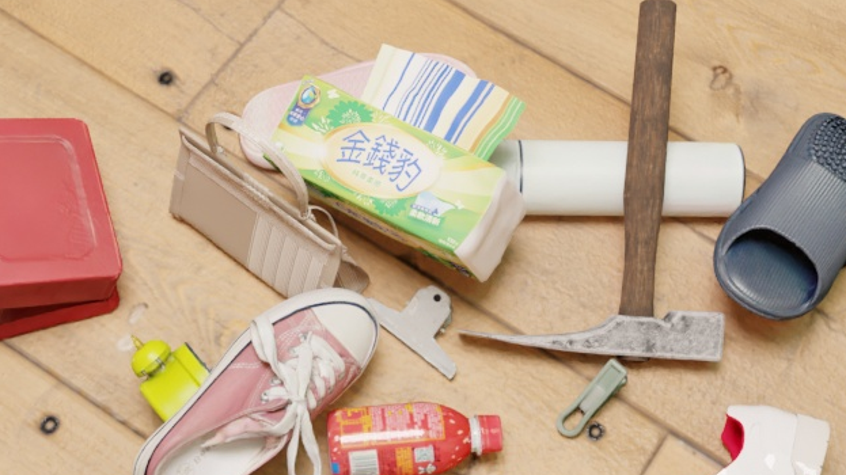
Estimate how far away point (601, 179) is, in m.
1.049
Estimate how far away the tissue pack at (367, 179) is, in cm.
99.5
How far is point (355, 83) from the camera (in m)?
1.075
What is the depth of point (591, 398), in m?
1.012
